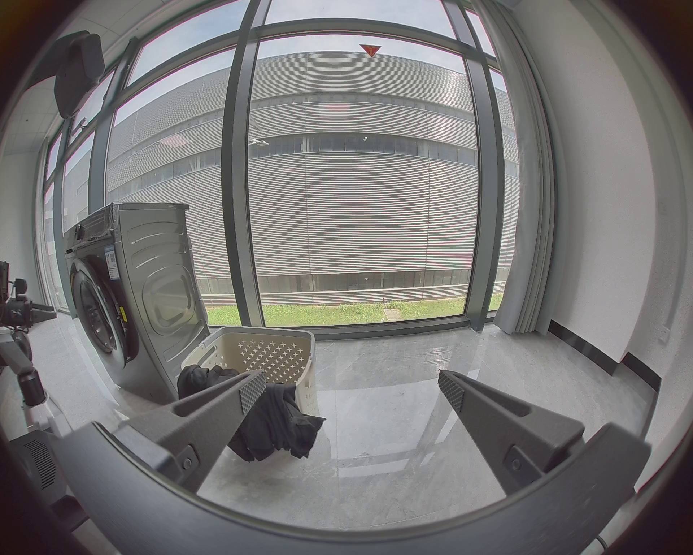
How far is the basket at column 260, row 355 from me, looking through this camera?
approx. 63.5 cm
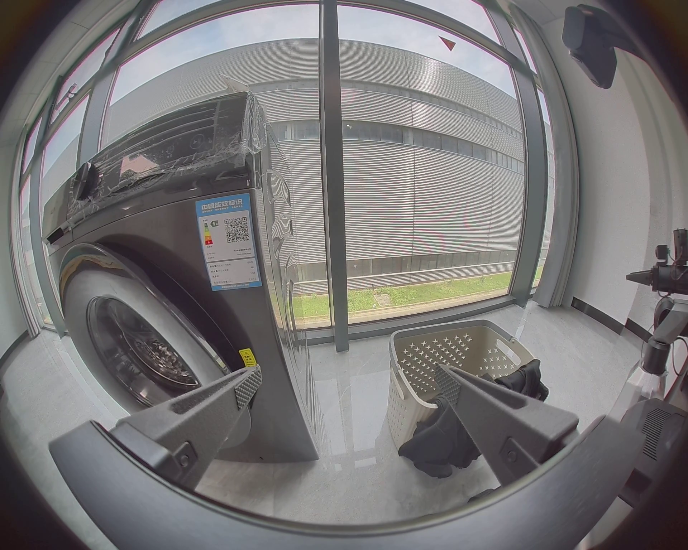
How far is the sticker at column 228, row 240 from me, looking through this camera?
approx. 18.9 cm
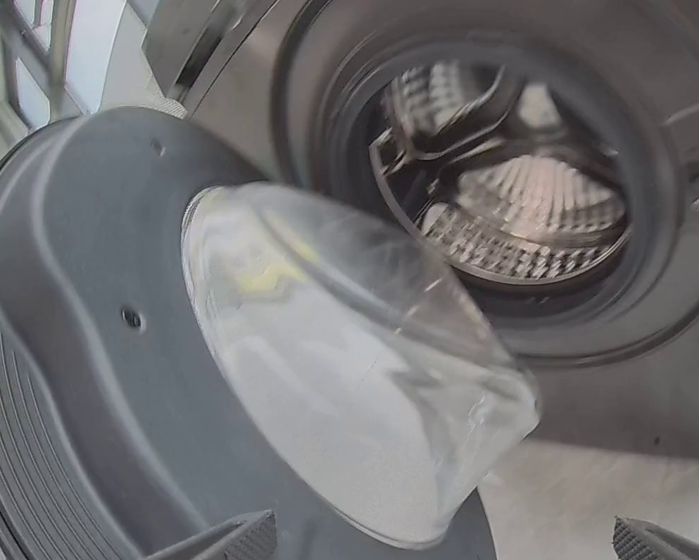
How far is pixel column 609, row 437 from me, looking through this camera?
approx. 41.6 cm
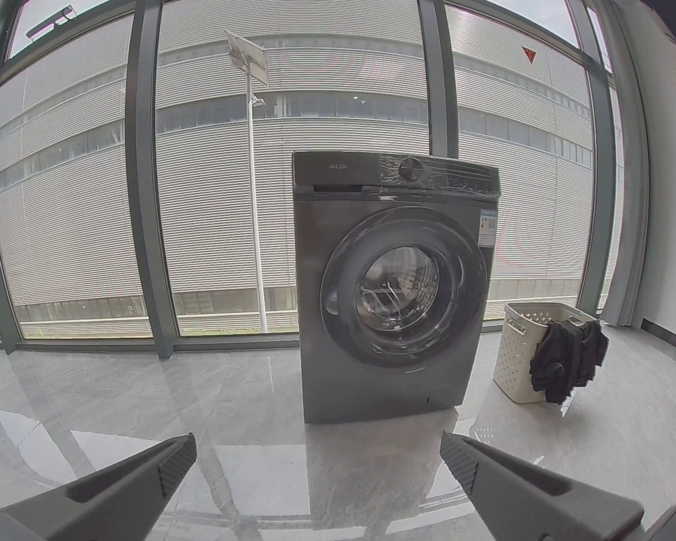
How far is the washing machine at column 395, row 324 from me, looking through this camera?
approx. 78.2 cm
